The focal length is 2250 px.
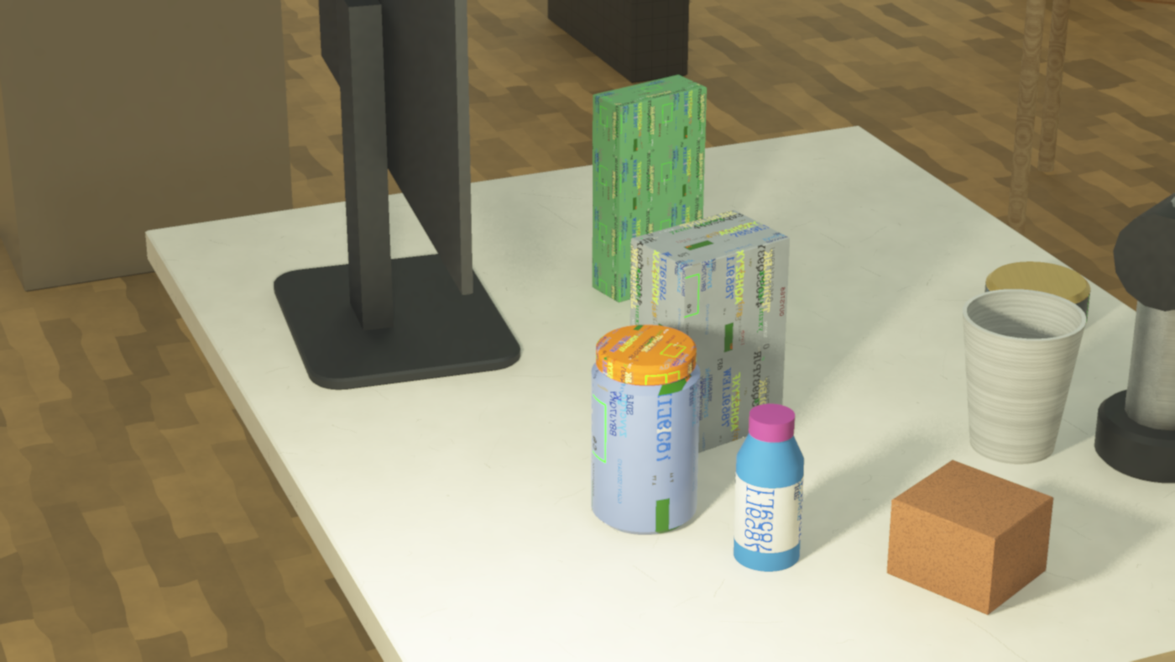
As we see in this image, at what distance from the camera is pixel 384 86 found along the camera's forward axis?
5.712 feet

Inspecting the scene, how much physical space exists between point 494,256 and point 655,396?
1.678 feet

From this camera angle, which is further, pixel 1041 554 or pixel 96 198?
pixel 96 198

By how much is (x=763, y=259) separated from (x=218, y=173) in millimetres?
1983

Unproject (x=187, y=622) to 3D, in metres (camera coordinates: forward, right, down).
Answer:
(2.598, -0.462, 0.336)

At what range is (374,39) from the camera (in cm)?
171.6

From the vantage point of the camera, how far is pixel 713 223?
1648 millimetres

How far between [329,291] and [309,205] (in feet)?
6.182

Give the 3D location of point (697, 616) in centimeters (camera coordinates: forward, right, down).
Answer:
(145.3, 7.1, 18.4)

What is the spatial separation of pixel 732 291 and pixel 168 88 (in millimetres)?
1943

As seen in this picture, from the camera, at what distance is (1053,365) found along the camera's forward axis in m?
1.594

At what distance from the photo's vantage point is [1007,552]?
57.04 inches

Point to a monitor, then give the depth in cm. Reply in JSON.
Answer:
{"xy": [431, 169], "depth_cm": 160.4}

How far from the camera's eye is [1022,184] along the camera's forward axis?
11.515 ft

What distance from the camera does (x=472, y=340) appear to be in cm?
179.9

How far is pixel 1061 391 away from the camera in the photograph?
5.299ft

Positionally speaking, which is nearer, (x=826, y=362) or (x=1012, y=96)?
(x=826, y=362)

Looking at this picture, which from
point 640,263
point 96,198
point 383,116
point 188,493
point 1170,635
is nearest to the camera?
point 1170,635
